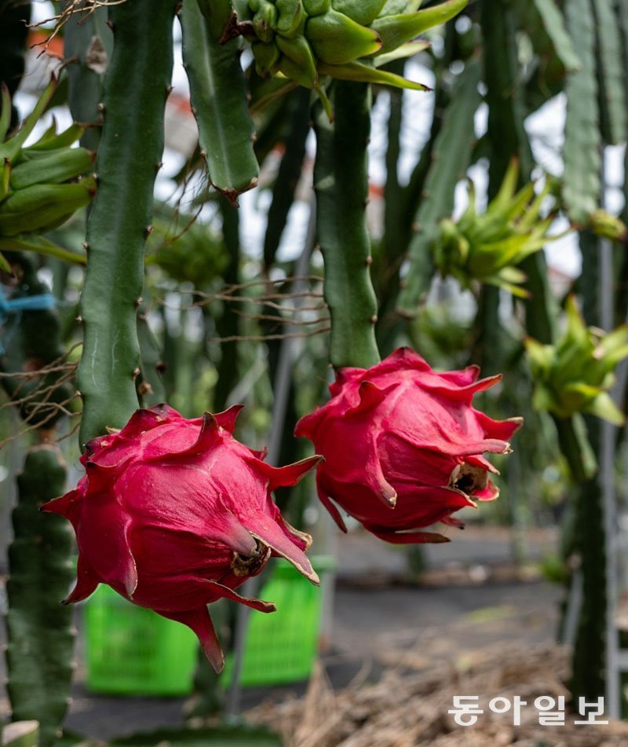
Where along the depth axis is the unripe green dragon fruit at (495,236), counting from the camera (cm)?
113.7
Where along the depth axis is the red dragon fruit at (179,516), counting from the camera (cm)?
71.8
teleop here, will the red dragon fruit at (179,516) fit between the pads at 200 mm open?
yes
